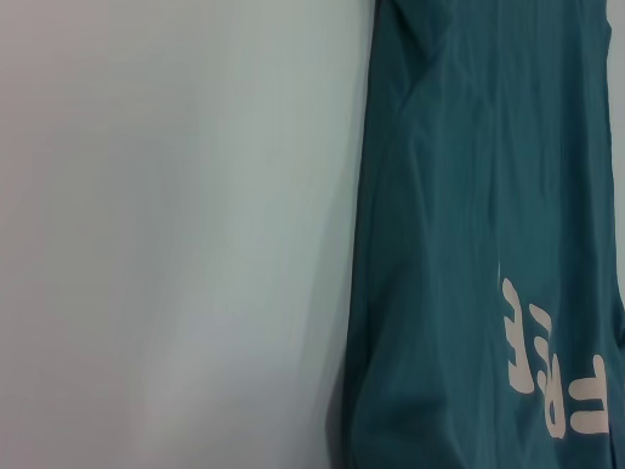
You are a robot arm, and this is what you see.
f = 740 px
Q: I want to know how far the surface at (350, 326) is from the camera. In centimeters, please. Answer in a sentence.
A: The picture puts the surface at (350, 326) at a depth of 23.1 cm.
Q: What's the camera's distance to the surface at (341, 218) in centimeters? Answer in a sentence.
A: Judging by eye, the surface at (341, 218) is 23.2 cm from the camera.
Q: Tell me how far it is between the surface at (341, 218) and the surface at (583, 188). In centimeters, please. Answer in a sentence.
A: The surface at (341, 218) and the surface at (583, 188) sit about 33.5 cm from each other.
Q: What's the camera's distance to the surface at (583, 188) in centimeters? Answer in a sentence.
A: Relative to the camera, the surface at (583, 188) sits at a depth of 51.4 cm.
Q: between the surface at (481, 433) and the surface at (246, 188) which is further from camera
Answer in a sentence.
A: Comparing the surface at (246, 188) and the surface at (481, 433), the more distant object is the surface at (481, 433).
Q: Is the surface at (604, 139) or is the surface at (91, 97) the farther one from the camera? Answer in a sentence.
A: Of the surface at (604, 139) and the surface at (91, 97), the camera is farther from the surface at (604, 139).
